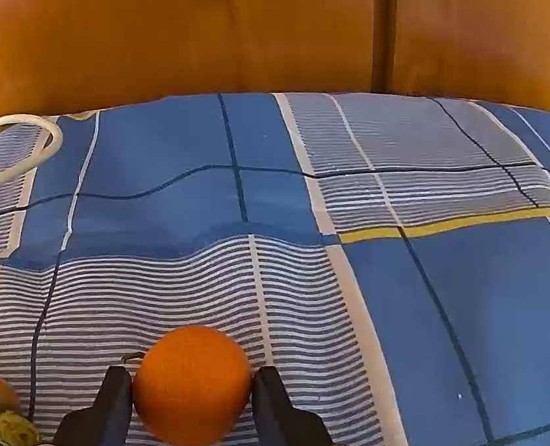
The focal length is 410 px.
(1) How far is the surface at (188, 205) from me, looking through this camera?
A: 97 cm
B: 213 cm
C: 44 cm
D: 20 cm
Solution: D
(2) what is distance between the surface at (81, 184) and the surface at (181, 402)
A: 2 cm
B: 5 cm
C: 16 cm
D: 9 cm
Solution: C
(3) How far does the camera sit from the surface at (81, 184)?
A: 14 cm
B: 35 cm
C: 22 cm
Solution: C
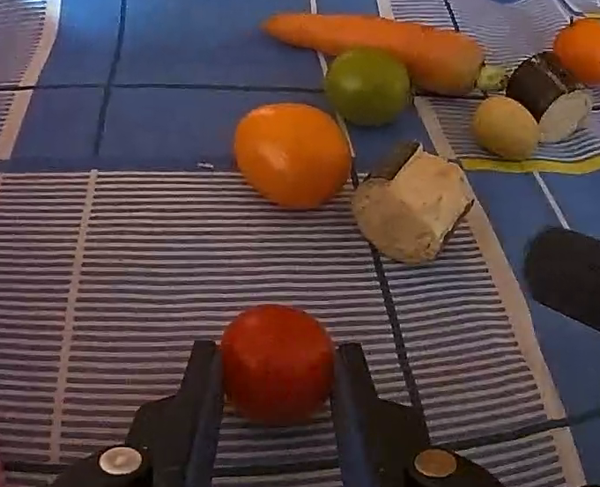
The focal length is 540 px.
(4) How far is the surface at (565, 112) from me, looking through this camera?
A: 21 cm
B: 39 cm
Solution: A
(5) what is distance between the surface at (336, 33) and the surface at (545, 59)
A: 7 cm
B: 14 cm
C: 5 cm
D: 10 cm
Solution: D
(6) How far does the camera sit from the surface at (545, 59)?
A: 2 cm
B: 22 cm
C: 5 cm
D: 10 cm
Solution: B
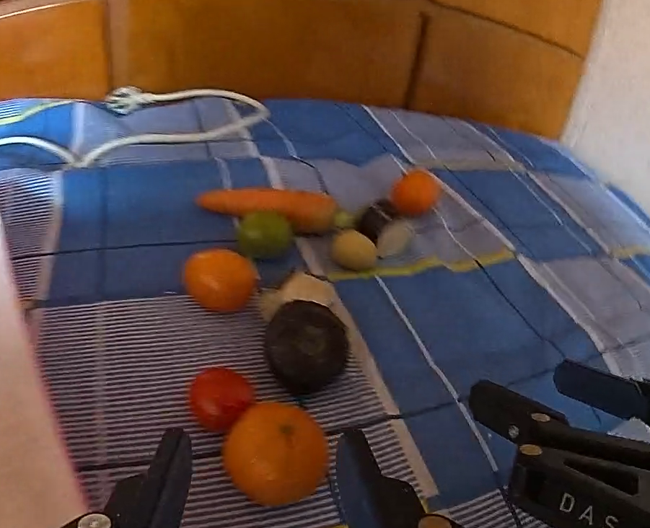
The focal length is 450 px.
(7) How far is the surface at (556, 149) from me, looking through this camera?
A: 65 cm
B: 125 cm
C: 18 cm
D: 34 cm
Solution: A
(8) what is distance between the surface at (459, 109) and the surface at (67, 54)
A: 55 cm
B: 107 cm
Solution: A
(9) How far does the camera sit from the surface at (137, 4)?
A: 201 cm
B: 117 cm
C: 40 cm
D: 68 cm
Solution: C
